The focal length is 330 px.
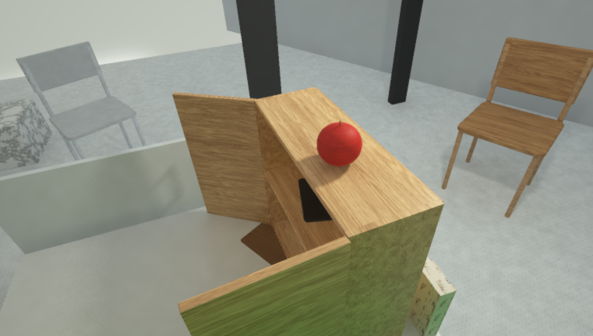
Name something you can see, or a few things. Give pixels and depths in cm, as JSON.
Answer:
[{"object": "box", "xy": [431, 300], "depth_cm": 70.2}]

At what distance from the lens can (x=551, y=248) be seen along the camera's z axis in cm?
173.5

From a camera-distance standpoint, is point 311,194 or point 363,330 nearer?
point 363,330

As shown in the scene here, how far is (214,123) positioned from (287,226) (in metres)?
0.41

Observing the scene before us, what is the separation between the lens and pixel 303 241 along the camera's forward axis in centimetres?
73.8

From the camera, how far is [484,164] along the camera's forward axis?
2.32 metres

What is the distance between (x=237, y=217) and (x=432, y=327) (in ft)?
2.17

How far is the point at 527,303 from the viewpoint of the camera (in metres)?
1.50

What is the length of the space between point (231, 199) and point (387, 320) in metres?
0.60

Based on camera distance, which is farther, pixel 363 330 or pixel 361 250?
pixel 363 330

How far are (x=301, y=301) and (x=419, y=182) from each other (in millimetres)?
271

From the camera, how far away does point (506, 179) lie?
2.18m

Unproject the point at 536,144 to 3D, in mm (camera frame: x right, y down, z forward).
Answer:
(1229, -119, 1693)

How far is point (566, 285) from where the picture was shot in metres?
1.56

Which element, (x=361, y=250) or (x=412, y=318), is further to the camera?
(x=412, y=318)

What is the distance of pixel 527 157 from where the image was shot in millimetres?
2364

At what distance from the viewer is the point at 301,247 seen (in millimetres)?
999

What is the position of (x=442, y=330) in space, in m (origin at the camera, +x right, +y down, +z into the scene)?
(0.631, 0.704, 1.421)
